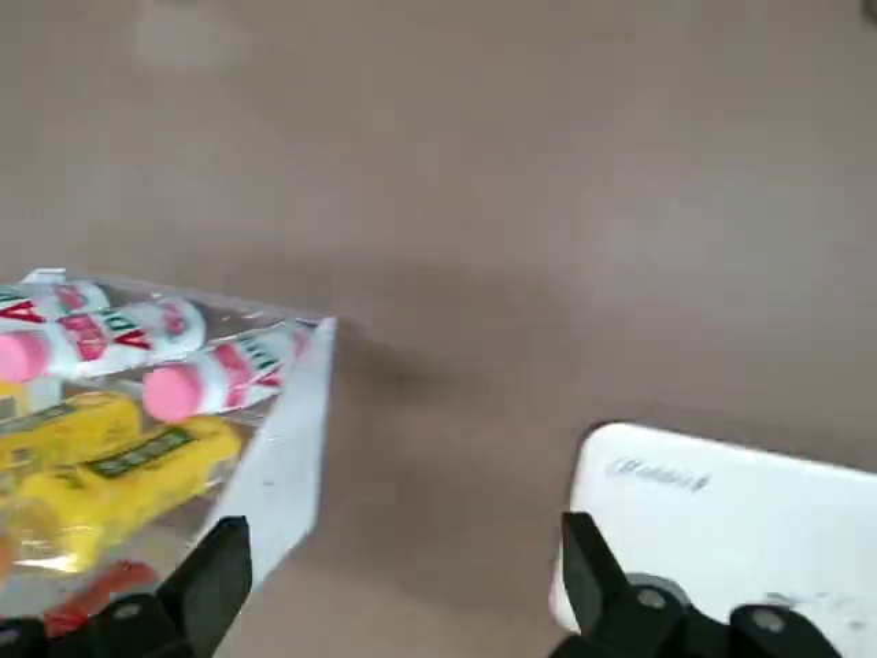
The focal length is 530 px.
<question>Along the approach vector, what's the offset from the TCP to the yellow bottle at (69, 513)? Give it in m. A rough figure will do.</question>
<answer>Roughly 0.15 metres</answer>
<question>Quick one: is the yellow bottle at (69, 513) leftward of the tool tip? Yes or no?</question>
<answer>Yes</answer>
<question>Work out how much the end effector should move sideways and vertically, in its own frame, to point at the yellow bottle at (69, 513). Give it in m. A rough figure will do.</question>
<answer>Left by 0.22 metres; down by 0.07 metres</answer>
